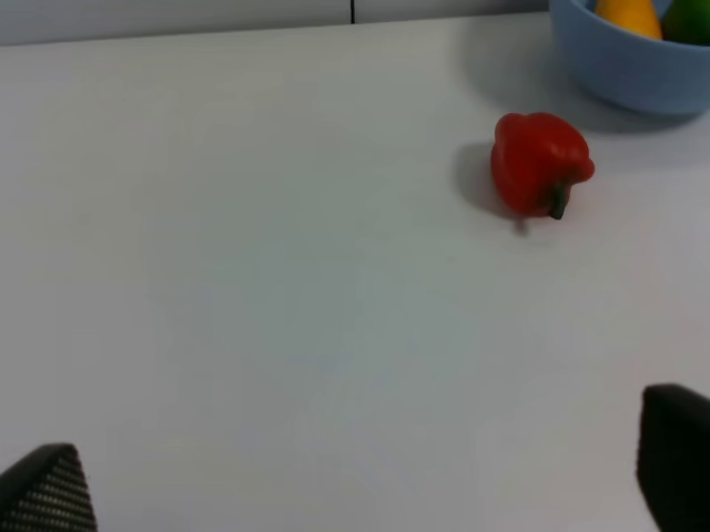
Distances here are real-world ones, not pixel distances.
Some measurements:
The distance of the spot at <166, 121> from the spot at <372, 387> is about 309 mm.
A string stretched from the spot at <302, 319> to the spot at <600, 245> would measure 219 mm.
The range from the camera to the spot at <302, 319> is 440 mm.
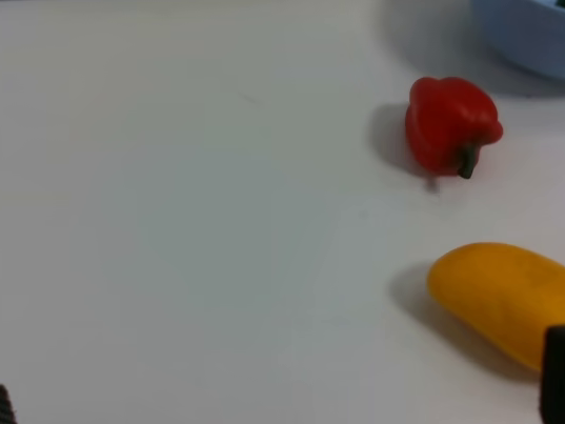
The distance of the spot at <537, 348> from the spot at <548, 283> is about 38 mm.
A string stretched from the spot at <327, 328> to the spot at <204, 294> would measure 84 mm.
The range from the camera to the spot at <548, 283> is 371 mm.
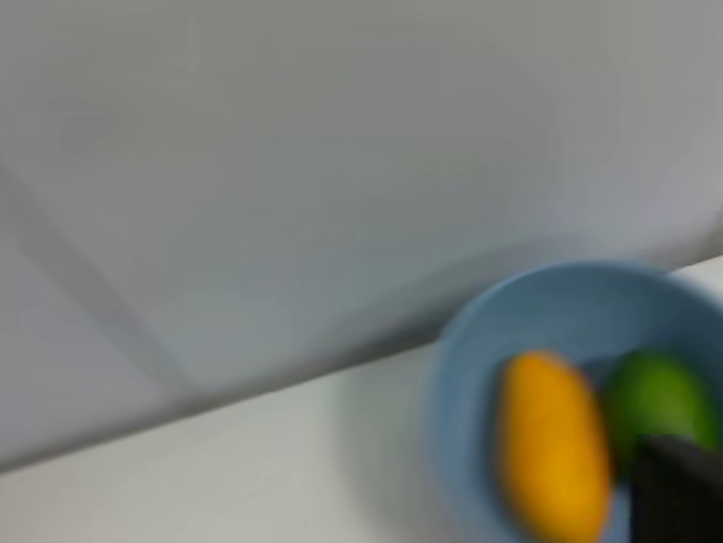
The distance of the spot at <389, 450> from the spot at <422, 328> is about 91 mm.
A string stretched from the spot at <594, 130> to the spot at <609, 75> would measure 40 mm.
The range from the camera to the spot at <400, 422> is 526 mm.
